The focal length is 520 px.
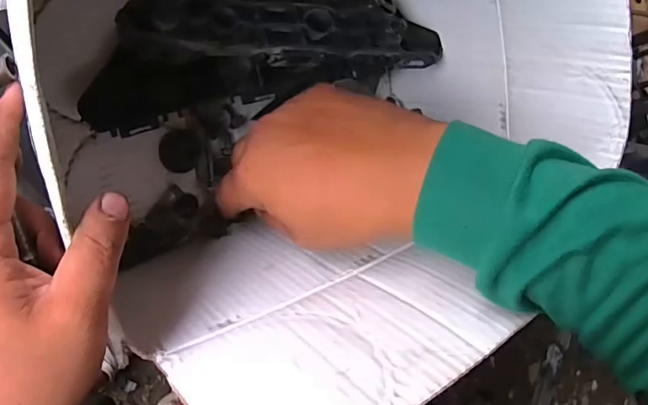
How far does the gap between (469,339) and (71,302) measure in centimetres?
19.8

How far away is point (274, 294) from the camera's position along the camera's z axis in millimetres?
311

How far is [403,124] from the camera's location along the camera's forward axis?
0.892 feet

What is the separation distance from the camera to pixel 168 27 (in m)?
0.301

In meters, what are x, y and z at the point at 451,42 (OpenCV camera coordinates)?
(0.110, -0.139, 0.423)

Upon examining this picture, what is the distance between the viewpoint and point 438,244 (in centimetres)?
25.3

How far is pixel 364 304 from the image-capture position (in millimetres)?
294

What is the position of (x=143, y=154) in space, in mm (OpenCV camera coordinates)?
(-131, -37, 364)

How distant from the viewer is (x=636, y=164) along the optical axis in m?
1.935

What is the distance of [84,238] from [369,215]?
14.2 centimetres

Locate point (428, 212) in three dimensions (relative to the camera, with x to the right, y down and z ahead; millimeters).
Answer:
(51, 5, 250)

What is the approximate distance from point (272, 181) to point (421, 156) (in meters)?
0.082

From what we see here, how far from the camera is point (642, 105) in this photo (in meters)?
2.125

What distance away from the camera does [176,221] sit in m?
0.382

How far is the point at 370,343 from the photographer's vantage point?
0.263m
